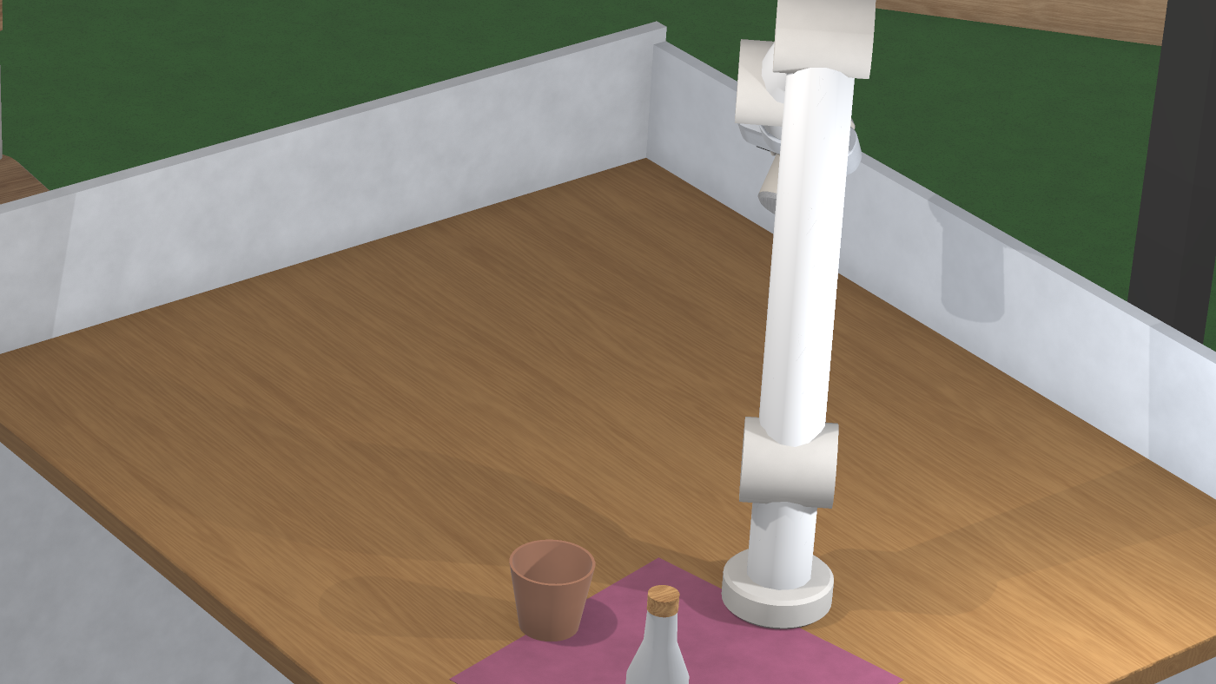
The image puts the cup seen at [551, 588] at a depth of 4.0 meters.
From where the picture was taken, pixel [1078, 629] is about 4.1 meters away.
The depth at pixel [818, 608] is 4.1 meters.
Comparing how far pixel [727, 115] and pixel [812, 592] are from the camera, the nearer is pixel [812, 592].
A string stretched from the cup seen at [551, 588] to pixel [812, 592] would measure 0.3 meters.
The distance between the lens and pixel [437, 318] is 4.6 meters.
